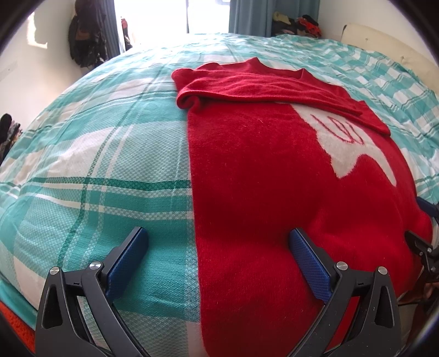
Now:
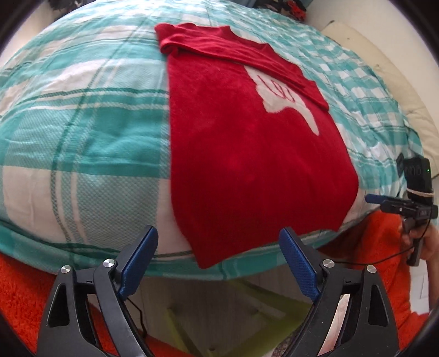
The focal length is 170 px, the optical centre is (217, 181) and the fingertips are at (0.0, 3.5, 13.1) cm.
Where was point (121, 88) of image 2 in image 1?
[128, 180]
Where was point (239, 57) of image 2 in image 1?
[281, 93]
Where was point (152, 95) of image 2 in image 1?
[170, 195]
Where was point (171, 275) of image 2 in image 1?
out of view
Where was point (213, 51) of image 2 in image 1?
[247, 92]
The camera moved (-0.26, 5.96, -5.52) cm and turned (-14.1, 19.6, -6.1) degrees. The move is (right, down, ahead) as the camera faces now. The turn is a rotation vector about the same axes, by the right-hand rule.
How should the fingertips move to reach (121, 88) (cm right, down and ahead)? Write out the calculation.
In image 1: (128, 180)
Lens distortion: too large to triangulate
Depth ~ 13.6 cm
Right of the camera ~ -9.9 cm
Down from the camera ~ -9.7 cm
From the fingertips = (right, down, depth) - fingertips = (-9.9, -9.7, 13.6) - (0.0, 3.5, 13.1) = (-9.9, -13.2, 0.5) cm
Is that point where the fingertips would close? no
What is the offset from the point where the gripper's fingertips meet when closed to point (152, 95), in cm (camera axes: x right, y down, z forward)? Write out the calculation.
In image 1: (170, 195)
Lens distortion: too large to triangulate
Depth ~ 14.4 cm
Right of the camera ~ -6.4 cm
Down from the camera ~ -8.5 cm
From the fingertips = (right, down, depth) - fingertips = (-6.4, -8.5, 14.4) - (0.0, 3.5, 13.1) = (-6.4, -12.0, 1.3) cm
Is that point where the fingertips would close? no
